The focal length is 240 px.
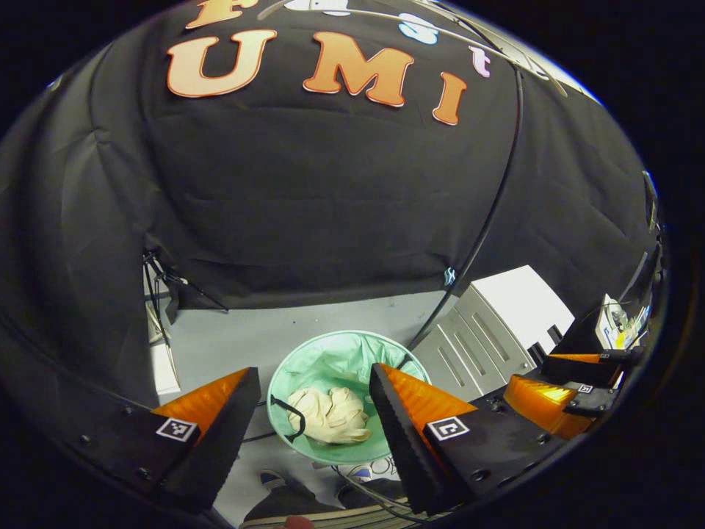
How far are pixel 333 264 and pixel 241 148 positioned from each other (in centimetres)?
63.6

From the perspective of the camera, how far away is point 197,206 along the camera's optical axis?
64.3 cm

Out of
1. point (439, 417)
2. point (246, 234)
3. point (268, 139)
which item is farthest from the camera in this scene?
point (246, 234)

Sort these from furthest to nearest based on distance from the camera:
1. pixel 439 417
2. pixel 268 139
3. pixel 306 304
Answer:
pixel 306 304, pixel 268 139, pixel 439 417

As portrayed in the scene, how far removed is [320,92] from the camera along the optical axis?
0.504 meters

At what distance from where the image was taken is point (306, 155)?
0.642 m

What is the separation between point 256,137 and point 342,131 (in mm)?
259

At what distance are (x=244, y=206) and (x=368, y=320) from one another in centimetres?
84.4

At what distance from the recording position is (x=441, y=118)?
2.039 ft

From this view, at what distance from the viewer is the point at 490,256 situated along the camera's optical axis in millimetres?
998

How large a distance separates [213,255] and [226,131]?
53.4 centimetres

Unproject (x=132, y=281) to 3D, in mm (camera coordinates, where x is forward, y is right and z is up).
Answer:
(525, -724, -64)

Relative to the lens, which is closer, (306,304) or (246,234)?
(246,234)

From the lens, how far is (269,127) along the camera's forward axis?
0.541 meters

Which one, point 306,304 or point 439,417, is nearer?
point 439,417

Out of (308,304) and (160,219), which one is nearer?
(160,219)

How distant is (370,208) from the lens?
836 mm

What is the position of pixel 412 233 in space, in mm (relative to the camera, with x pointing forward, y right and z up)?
(953, 253, 146)

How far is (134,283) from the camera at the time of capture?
0.538 meters

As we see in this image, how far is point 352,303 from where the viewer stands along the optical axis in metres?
1.221

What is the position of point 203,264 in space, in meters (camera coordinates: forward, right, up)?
(0.814, -0.598, 0.004)

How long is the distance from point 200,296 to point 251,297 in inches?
9.69

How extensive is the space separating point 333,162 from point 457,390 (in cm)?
96.2
